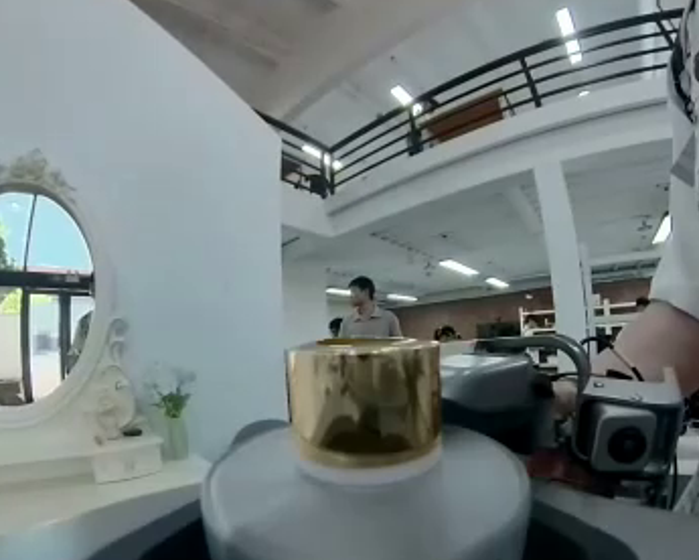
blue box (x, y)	Not visible
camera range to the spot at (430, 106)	11 feet
